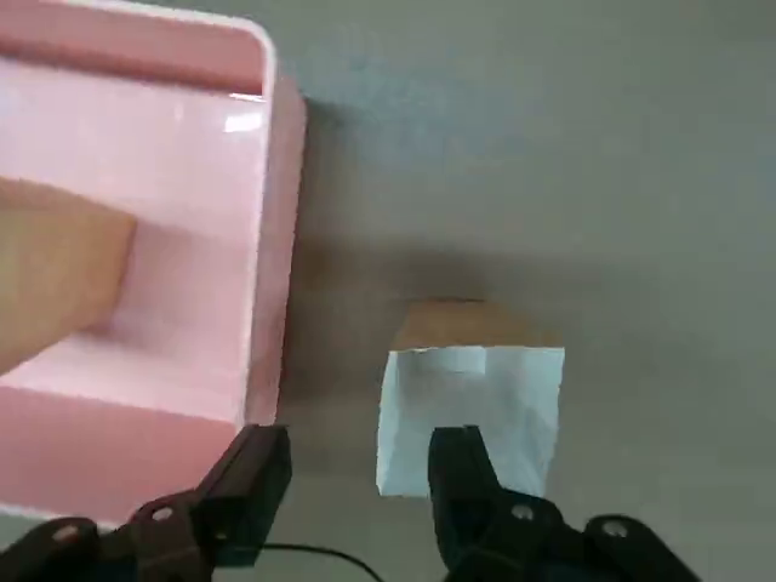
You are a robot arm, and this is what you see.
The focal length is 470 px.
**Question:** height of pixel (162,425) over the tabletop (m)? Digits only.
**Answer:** 0.019

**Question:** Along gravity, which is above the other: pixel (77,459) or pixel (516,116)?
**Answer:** pixel (77,459)

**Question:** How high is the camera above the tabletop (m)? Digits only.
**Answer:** 0.294

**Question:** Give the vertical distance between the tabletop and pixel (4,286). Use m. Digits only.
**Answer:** 0.106

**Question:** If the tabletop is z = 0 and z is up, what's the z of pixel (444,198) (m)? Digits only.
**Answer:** 0.000

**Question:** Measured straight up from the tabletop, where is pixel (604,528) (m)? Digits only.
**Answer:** 0.212

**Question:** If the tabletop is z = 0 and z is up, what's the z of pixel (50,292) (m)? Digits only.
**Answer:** 0.075

